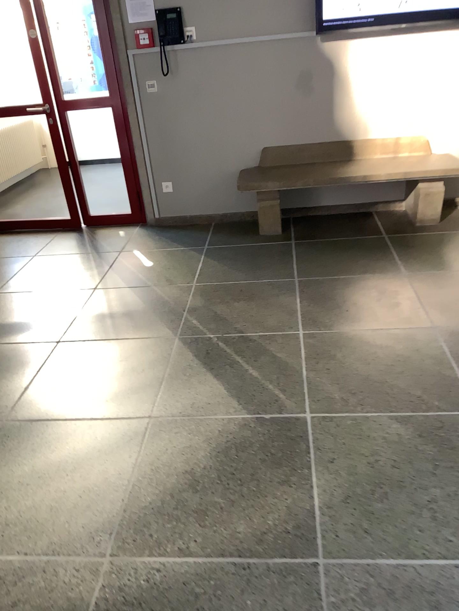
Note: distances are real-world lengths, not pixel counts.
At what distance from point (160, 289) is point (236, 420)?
145 centimetres

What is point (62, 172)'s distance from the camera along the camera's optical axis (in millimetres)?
4477

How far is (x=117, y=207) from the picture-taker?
4.96m

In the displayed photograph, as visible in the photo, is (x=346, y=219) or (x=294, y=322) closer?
(x=294, y=322)

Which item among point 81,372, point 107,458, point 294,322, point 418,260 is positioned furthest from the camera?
point 418,260

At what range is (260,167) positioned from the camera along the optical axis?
14.0 ft

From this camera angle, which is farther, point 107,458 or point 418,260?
point 418,260

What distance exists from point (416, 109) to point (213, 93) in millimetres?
1612

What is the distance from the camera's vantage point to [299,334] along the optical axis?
277 cm

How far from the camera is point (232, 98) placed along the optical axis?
410cm

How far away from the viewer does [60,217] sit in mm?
4930

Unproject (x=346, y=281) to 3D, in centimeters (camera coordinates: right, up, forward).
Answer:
(74, 14, 328)

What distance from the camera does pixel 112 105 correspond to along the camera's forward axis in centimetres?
423

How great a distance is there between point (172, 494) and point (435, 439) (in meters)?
1.03

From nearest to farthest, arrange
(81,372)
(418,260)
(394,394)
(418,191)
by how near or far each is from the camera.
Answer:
(394,394) < (81,372) < (418,260) < (418,191)

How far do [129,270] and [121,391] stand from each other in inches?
59.2

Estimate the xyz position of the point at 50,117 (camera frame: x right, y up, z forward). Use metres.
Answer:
(-1.51, 1.57, 4.29)

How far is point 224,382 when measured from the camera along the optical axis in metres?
2.45

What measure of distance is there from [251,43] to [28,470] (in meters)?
3.38

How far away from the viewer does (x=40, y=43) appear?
4039mm

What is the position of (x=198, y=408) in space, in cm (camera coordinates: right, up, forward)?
(-14, -47, 230)

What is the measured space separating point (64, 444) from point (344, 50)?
3424mm

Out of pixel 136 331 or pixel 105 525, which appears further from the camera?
pixel 136 331
